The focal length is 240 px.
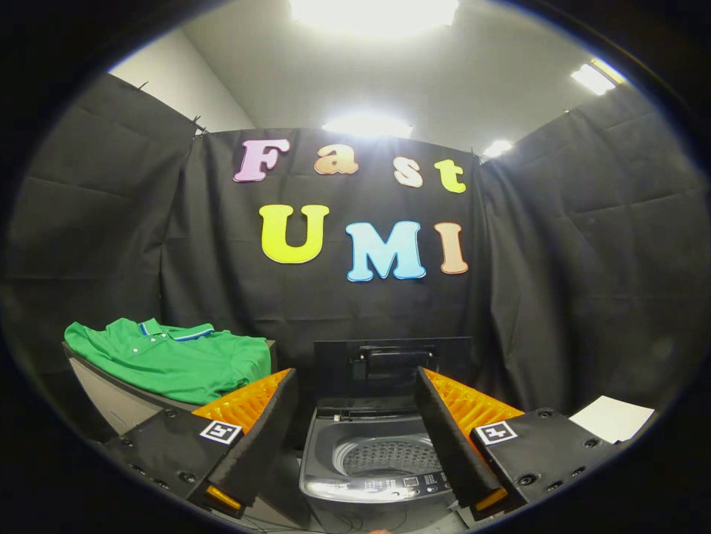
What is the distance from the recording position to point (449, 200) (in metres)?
1.249

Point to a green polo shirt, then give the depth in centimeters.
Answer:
[179,360], 27.0 centimeters

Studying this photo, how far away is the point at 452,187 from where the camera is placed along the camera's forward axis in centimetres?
129.9

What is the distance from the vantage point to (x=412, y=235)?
114.8 centimetres

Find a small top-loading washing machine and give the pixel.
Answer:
(375, 467)

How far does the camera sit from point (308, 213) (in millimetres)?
1133

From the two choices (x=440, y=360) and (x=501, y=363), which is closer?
(x=440, y=360)

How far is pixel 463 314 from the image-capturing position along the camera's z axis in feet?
3.692

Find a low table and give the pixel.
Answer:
(112, 400)

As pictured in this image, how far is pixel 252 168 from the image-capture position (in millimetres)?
1098

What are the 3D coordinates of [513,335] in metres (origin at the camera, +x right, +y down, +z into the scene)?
(0.730, 0.356, 0.908)

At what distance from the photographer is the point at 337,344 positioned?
48.9 centimetres

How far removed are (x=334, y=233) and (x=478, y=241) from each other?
781 millimetres

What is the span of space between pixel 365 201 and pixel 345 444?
113.5 centimetres

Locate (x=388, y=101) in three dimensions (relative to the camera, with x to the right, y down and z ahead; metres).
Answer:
(0.340, -2.113, 2.064)

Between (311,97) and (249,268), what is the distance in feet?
8.006

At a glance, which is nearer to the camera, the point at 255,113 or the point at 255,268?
the point at 255,268

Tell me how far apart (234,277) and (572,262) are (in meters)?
1.502

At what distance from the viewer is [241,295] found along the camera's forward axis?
38.84 inches

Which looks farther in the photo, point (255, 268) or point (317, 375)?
point (255, 268)
